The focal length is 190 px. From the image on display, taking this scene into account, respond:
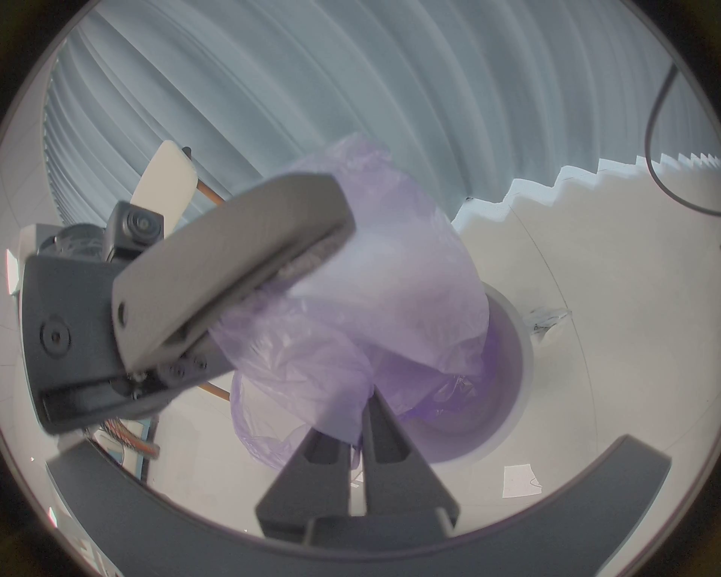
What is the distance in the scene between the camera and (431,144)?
1.461 feet

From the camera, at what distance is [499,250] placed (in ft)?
1.472

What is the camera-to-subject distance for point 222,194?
587 millimetres

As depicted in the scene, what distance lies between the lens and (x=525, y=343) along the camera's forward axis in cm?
14.4

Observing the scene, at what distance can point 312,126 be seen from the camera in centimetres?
42.9

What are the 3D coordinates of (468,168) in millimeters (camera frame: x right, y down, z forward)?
(343, -376, 502)

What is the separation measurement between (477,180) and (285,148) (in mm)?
635

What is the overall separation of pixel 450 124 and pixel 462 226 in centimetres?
31.0

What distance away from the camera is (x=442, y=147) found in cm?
46.1

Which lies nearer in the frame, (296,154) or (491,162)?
(491,162)

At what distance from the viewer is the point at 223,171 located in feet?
1.766

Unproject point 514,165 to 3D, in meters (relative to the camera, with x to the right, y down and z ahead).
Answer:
(0.505, -0.401, 0.458)

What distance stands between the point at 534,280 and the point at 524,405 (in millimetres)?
379

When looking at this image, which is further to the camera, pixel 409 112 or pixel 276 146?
pixel 276 146

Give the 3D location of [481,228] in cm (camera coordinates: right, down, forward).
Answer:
(37.0, -18.1, 51.4)

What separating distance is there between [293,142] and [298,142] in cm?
2.2

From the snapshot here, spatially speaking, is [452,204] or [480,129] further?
[452,204]

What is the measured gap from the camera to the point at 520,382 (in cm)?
13.3

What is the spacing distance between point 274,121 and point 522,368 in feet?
2.692

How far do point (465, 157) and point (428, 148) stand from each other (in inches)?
5.30

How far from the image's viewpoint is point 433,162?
0.479m
